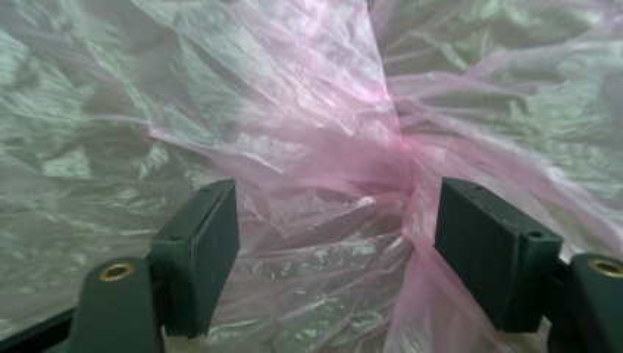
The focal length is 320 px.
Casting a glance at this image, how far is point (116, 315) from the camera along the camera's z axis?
0.054 m

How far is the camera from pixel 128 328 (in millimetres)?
52

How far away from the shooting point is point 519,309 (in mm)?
67
